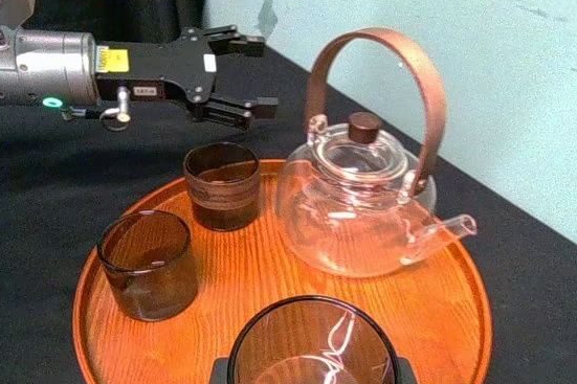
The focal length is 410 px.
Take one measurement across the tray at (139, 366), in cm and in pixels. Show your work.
Actual size ≈ 32.6 cm
Edge pixels: (73, 333), (475, 266)
Size in the image = √((475 − 73)² + (333 − 266)²) = 408 px
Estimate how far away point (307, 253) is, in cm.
35.2
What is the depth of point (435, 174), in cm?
49.5
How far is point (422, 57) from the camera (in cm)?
26.4
